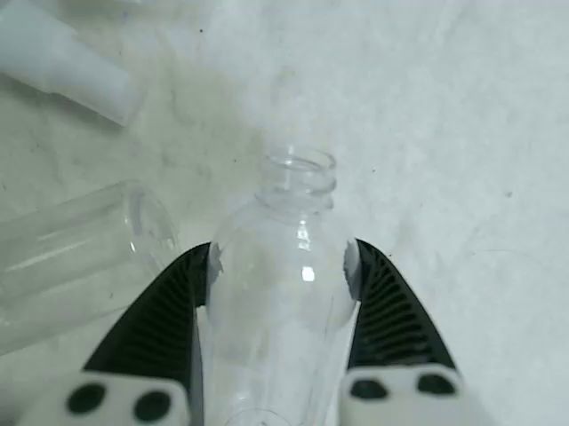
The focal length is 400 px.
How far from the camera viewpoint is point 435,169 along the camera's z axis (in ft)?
0.506

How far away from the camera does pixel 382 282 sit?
0.115 metres

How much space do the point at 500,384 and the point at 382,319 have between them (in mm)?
117

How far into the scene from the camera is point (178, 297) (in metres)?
0.108

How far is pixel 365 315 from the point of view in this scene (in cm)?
10.3

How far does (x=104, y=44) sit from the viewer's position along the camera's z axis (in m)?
0.137

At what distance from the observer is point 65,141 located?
145mm

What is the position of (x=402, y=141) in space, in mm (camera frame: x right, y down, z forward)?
(42, -27, 151)

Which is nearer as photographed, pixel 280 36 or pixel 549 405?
pixel 280 36

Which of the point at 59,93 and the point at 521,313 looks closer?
the point at 59,93

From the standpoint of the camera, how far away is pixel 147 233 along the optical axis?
154 mm

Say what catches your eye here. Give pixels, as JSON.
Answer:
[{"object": "clear bottle", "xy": [279, 294]}]

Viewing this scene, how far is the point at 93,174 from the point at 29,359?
8.4 centimetres

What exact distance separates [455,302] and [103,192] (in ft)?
0.482

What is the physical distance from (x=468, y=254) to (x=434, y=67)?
75mm

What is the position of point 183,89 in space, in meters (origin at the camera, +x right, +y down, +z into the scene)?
(-0.038, -0.044, 0.142)

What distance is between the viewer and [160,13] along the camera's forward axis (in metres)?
0.135
